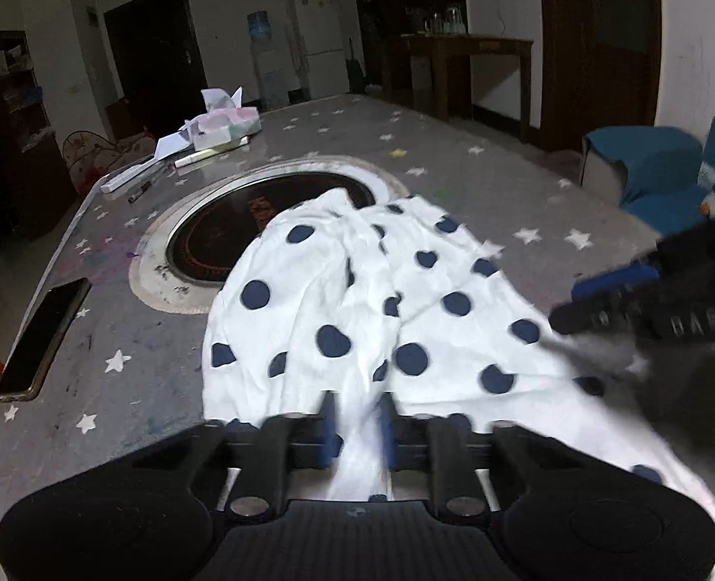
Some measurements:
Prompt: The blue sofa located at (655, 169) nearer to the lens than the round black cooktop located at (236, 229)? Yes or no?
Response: No

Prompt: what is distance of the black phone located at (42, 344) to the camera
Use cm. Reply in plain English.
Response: The black phone located at (42, 344) appears at a camera distance of 26cm.

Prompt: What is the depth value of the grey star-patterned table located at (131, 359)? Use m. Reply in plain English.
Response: Along the camera's viewing axis, the grey star-patterned table located at (131, 359) is 0.25m out.

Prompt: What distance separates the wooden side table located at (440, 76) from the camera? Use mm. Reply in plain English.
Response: The depth of the wooden side table located at (440, 76) is 1851mm.

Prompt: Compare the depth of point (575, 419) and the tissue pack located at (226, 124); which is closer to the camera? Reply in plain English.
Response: Of the tissue pack located at (226, 124) and point (575, 419), the one nearer the lens is point (575, 419).

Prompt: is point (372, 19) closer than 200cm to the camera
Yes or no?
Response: No

